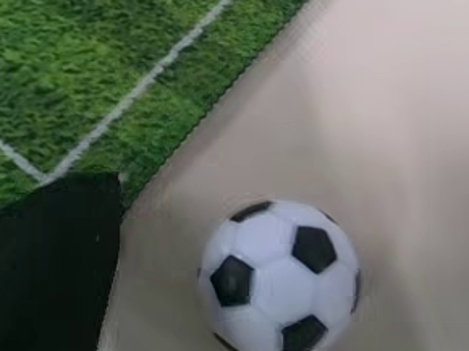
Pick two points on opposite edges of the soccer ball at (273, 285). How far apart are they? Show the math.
Physical size ≈ 2.2 cm
Opposite edges: (205, 310), (356, 255)
Apparent size = √((356 − 205)² + (310 − 255)²) = 161 px
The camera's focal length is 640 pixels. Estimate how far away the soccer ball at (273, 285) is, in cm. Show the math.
Depth = focal length × physical size / apparent size = 640 × 2.2 / 161 = 8.7 cm
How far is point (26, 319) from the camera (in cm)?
6.5
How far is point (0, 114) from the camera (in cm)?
10.0
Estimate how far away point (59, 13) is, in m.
0.108
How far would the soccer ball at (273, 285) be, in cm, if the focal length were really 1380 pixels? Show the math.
Depth = focal length × physical size / apparent size = 1380 × 2.2 / 161 = 18.9 cm
